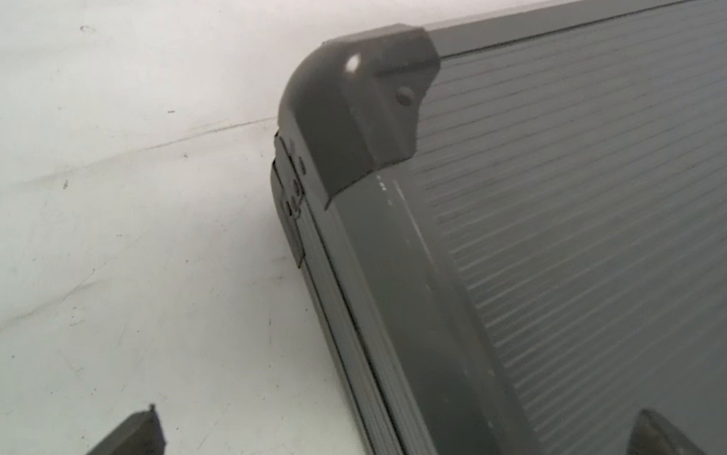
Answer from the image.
Question: I need to know which of the ribbed lid at (707,249) and the surface at (684,62) is farther from the camera.
Answer: Probably the surface at (684,62).

Question: I need to know which of the surface at (163,116) and the surface at (580,149) is farther from the camera.
Answer: Probably the surface at (163,116).

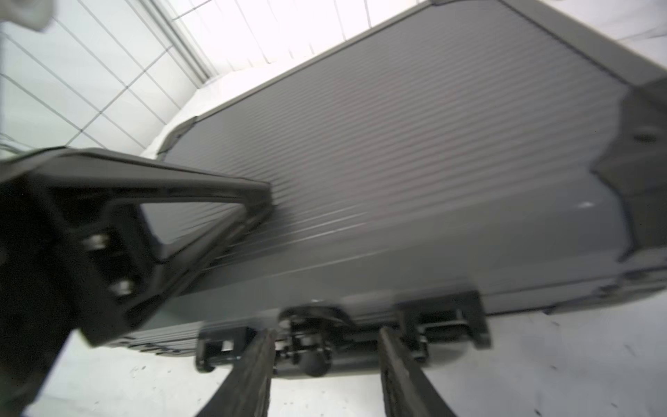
Question: I need to know which of the surface at (601,75) and the surface at (191,64) is farther from the camera.
Answer: Probably the surface at (191,64).

Question: I need to know which of the surface at (362,316) and the surface at (211,345) is farther from the camera.
Answer: Probably the surface at (211,345).

